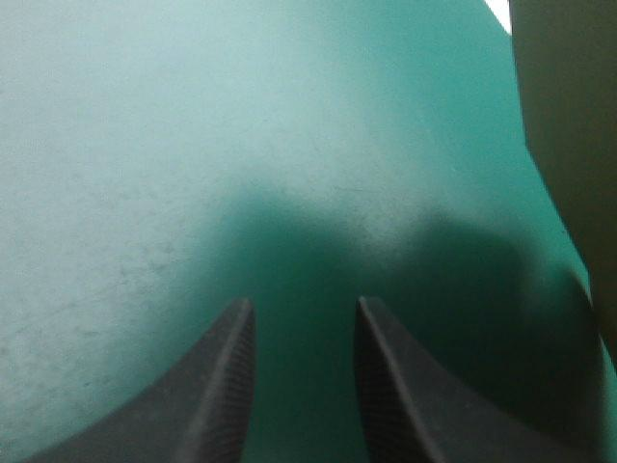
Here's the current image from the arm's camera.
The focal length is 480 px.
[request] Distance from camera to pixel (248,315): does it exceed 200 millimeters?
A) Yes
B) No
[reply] B
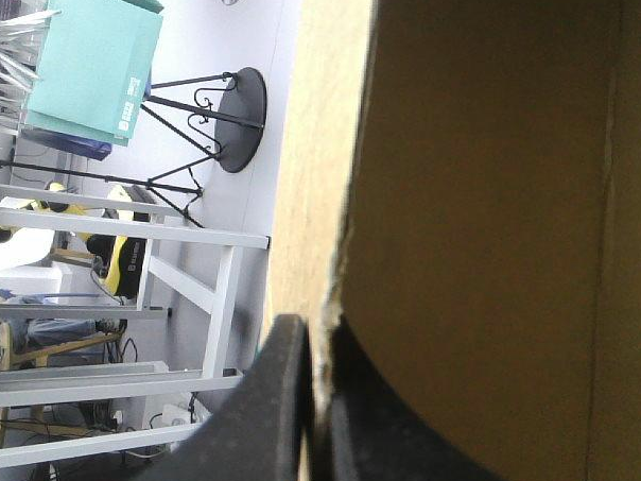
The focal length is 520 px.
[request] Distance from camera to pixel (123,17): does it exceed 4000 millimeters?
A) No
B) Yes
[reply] A
